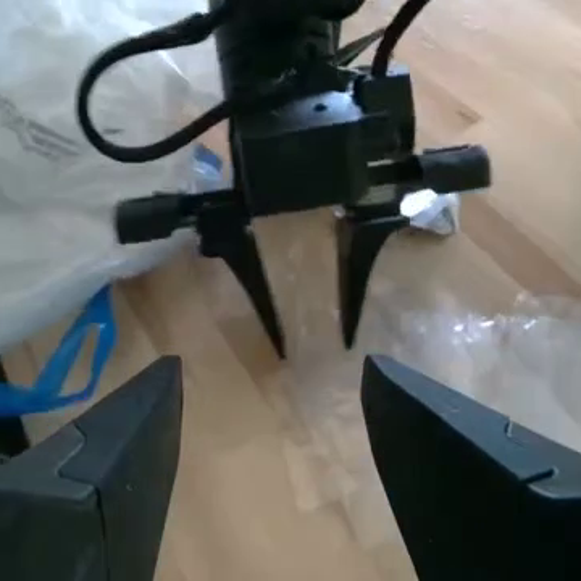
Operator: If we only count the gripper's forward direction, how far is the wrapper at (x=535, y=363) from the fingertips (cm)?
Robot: approximately 17.6 cm
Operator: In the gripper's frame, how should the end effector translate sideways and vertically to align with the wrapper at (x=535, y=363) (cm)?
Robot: right by 16.9 cm and down by 9.2 cm
